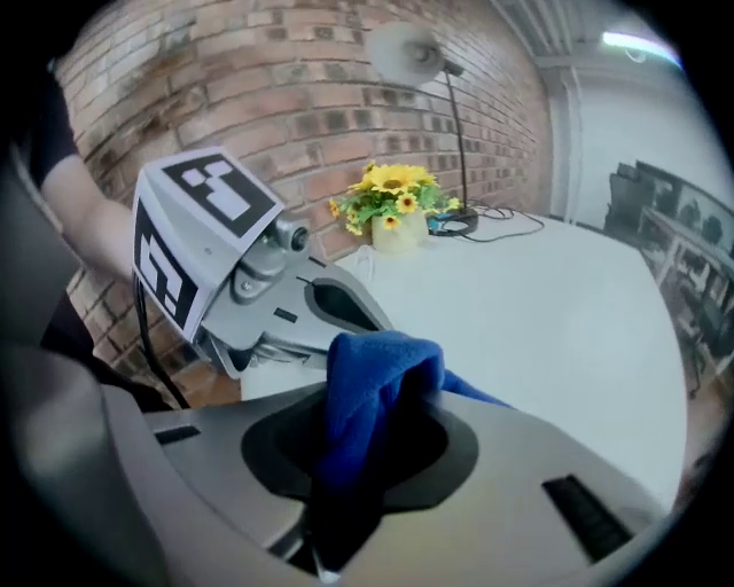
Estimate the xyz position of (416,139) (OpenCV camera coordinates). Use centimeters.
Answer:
(14.1, -41.4, 36.8)

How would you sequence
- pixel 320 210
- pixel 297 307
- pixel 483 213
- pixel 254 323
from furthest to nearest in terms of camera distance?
pixel 483 213 → pixel 320 210 → pixel 297 307 → pixel 254 323

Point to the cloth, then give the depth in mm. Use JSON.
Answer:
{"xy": [371, 394], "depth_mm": 62}

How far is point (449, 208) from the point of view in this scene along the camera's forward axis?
0.935 feet

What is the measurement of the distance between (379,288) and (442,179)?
1.529 ft

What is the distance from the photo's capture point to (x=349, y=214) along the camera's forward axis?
364 mm

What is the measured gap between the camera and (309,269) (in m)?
0.132

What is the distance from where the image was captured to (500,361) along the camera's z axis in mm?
128

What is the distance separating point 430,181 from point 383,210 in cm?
10.5

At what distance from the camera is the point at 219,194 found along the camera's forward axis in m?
0.062

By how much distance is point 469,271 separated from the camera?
248mm

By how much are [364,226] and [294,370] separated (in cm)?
31.4

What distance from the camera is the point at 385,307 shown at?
8.98 inches

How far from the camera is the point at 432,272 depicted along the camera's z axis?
0.267 m

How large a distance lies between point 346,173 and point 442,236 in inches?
10.02

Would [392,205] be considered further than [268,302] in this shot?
Yes

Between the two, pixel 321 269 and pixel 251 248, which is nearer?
pixel 251 248

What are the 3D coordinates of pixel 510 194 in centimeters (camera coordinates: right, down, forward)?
(90.5, -60.5, 79.6)
